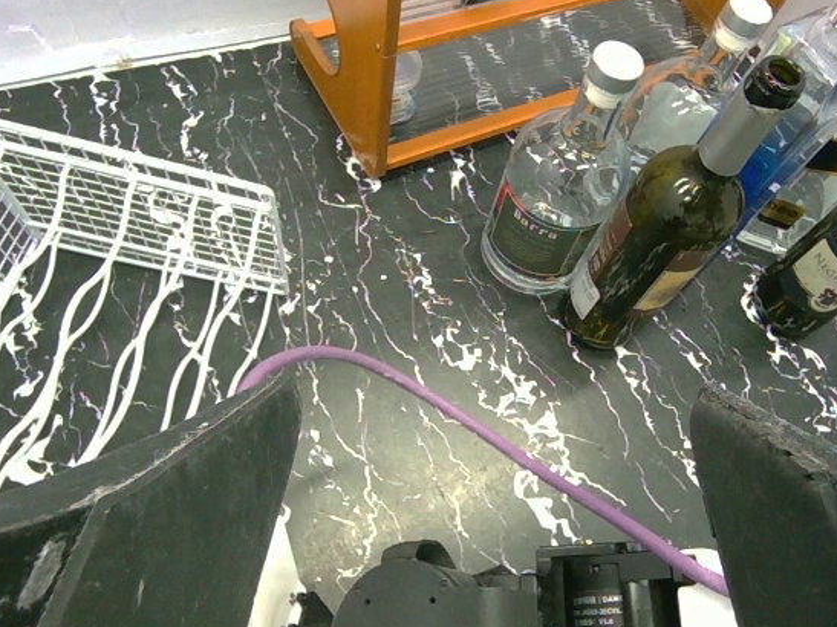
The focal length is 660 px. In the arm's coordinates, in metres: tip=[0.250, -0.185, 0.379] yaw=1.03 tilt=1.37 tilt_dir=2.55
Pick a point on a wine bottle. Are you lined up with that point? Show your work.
Wine bottle: pixel (663, 233)
Where the gripper would land, going straight down: (378, 570)
Offset right in the image ~ 0.155 m
Offset up in the image ~ 0.189 m
Image right, in the arm's axes = (cos(yaw), sin(yaw)) = (cos(1.03), sin(1.03)) = (0.515, 0.857)
Image up, in the arm's axes = (-sin(yaw), cos(yaw)) = (-0.857, 0.515)
Move = offset right * image right + offset up * image up = 0.155 * (0.515, 0.857) + 0.189 * (-0.857, 0.515) = (-0.082, 0.230) m
Goal = tip + move = (0.250, -0.185) + (-0.082, 0.230) = (0.168, 0.045) m
Distance to move = sqrt((-0.082)**2 + 0.230**2) = 0.244 m
Lined up (within 0.02 m)? 0.244 >= 0.02, so no
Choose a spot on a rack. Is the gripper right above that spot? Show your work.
Rack: pixel (397, 14)
Where the gripper would land, going straight down: (378, 570)
Offset right in the image ~ -0.028 m (measured parallel to the ground, though from here the point appears right of the landing spot)
Offset up in the image ~ 0.331 m
Image right, in the arm's axes = (cos(yaw), sin(yaw)) = (cos(1.03), sin(1.03)) = (0.515, 0.857)
Image up, in the arm's axes = (-sin(yaw), cos(yaw)) = (-0.857, 0.515)
Move = offset right * image right + offset up * image up = -0.028 * (0.515, 0.857) + 0.331 * (-0.857, 0.515) = (-0.298, 0.146) m
Goal = tip + move = (0.250, -0.185) + (-0.298, 0.146) = (-0.048, -0.039) m
Distance to move = sqrt((-0.298)**2 + 0.146**2) = 0.332 m
Lined up (within 0.02 m)? 0.332 >= 0.02, so no
